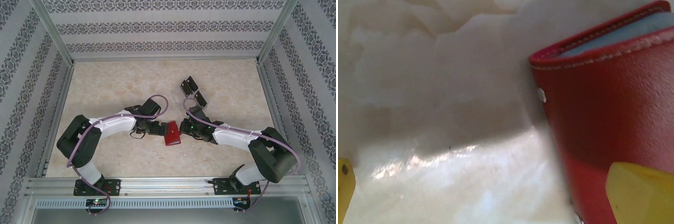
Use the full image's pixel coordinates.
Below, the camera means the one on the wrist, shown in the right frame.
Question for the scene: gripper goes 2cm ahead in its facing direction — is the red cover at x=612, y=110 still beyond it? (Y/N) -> N.
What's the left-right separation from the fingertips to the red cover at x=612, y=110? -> Right by 0.048m.
